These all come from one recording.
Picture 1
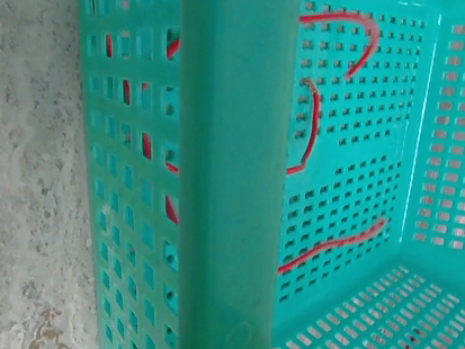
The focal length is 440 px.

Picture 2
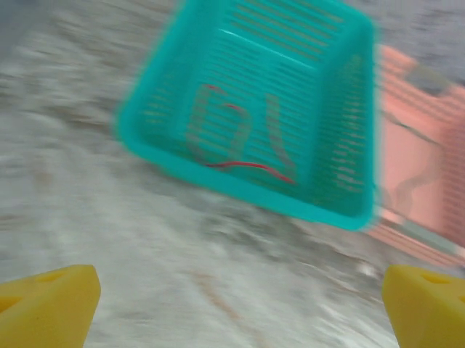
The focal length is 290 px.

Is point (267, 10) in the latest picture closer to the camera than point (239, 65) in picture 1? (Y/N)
N
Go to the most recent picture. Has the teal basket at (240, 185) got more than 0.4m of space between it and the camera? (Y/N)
N
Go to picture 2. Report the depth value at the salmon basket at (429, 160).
0.481m
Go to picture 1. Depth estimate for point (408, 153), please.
0.349m
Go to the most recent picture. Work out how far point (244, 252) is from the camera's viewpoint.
0.334m
